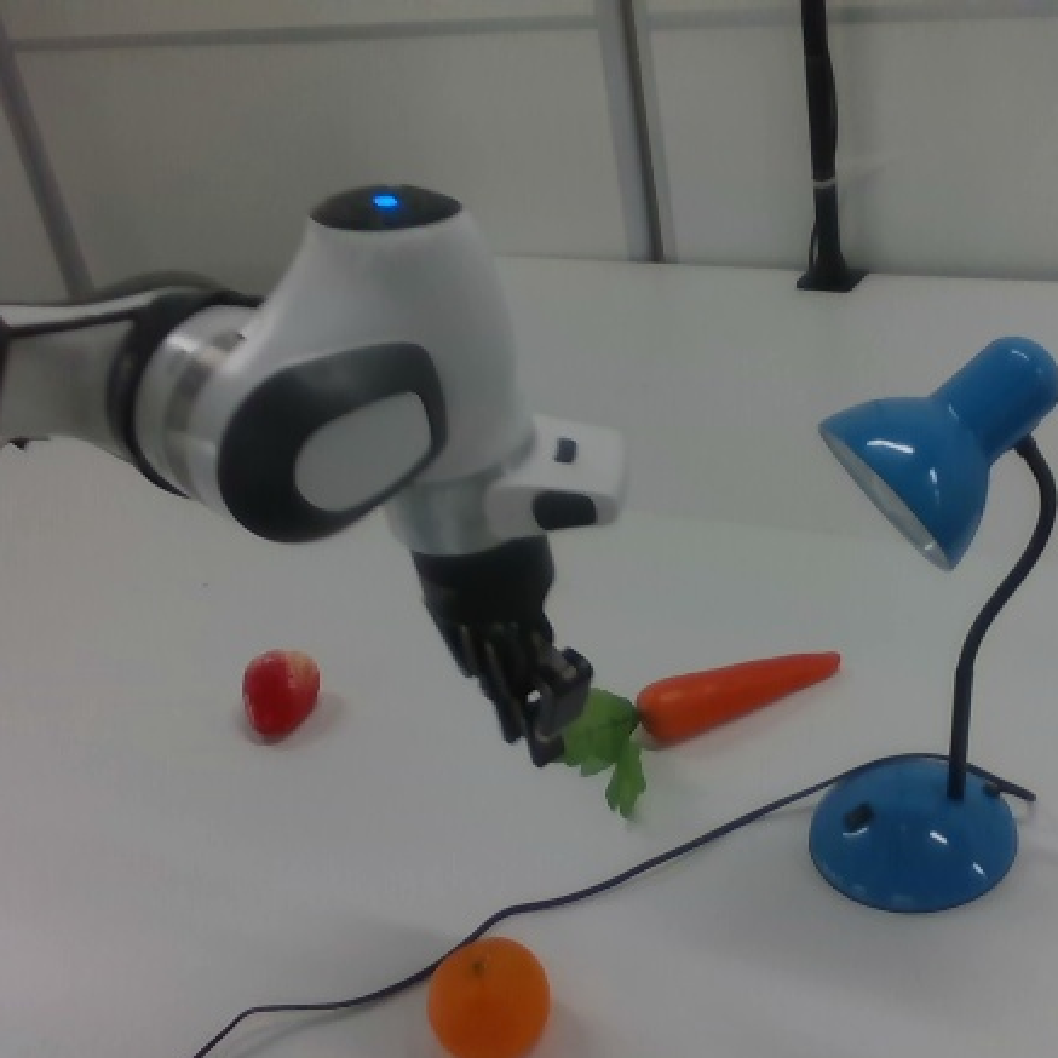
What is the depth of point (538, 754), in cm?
87.6
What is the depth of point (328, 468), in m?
0.643
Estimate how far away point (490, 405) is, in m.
0.715
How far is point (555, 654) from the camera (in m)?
0.806
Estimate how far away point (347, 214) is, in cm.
65.7
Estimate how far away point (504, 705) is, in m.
0.886
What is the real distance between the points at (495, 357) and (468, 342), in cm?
2.0
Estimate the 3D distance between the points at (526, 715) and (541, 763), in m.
0.046
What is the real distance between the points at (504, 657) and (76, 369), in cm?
27.1
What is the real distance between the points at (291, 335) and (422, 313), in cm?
6.1
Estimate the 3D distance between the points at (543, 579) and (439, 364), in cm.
15.7
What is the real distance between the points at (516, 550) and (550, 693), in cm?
8.4
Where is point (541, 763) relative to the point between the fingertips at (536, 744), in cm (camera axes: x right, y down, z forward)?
0.4, 1.0, -1.9
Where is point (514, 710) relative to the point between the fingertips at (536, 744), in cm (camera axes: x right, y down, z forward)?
-1.3, -2.1, -0.6
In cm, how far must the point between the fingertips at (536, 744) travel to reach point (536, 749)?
2.7
